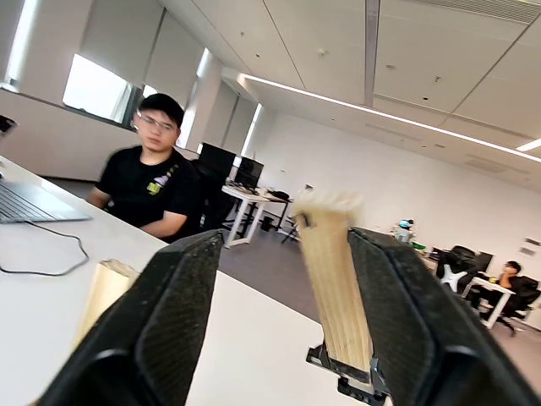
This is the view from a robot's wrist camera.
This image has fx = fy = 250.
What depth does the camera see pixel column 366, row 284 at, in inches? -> approximately 3.1 inches
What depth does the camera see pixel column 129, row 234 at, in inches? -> approximately 34.2 inches
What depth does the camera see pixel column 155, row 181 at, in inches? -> approximately 47.8 inches
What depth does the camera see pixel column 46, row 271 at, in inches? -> approximately 21.2 inches
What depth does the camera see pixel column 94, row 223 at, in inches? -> approximately 33.3 inches
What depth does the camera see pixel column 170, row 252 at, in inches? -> approximately 2.8 inches
